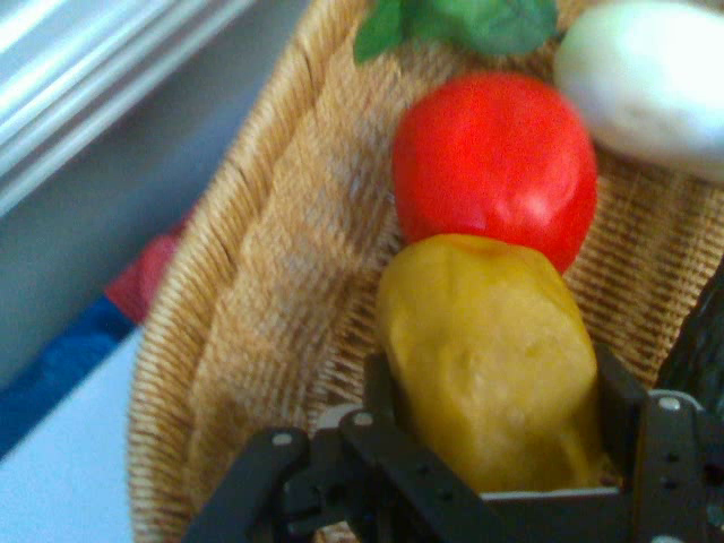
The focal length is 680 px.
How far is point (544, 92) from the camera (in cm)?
23.7
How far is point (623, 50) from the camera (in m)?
0.25
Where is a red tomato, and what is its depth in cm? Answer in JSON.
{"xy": [493, 157], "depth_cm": 22.1}
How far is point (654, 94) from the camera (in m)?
0.25
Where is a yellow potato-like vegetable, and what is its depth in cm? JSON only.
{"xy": [491, 356], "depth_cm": 15.6}
